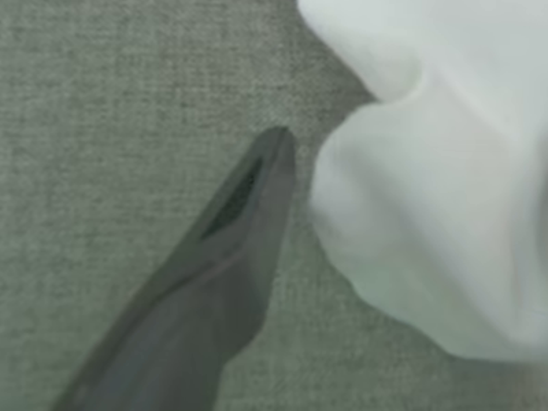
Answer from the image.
Tell me if the spot at pixel (x=437, y=29) is nearer to the camera than 60 millimeters. Return a boolean.
False
Estimate the camera's range to the spot at pixel (x=324, y=63). [mm] Tell me briefly.
Somewhere near 126 millimeters.
Which is more close to camera, the spot at pixel (x=254, y=269) or the spot at pixel (x=118, y=278)? Answer in a sentence.
The nearer one is the spot at pixel (x=254, y=269).
How far from the camera would you say the spot at pixel (x=378, y=7) is, in mm? Tell me briefly.
Looks like 106 millimeters.
Work out how far the spot at pixel (x=228, y=167) is from the camera's viewpoint. [mm] Answer in a sentence.
It's about 122 millimeters away.
Camera distance of the spot at pixel (x=336, y=315), in mm? Tell me briefly.
Approximately 117 millimeters.
